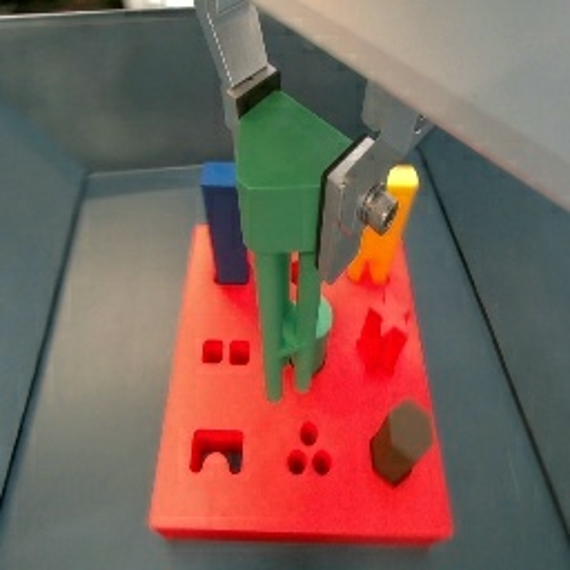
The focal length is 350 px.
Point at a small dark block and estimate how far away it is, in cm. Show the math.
Position in the image: (404, 439)
Edge pixels: (377, 470), (424, 413)
Apparent size = √((424 - 377)² + (470 - 413)²) = 74 px
Real size ≈ 5.2 cm
Depth = focal length × real size / apparent size = 350 × 5.2 / 74 = 24.6 cm
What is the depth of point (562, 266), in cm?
34.7
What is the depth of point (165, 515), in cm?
26.0
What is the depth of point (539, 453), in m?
0.325
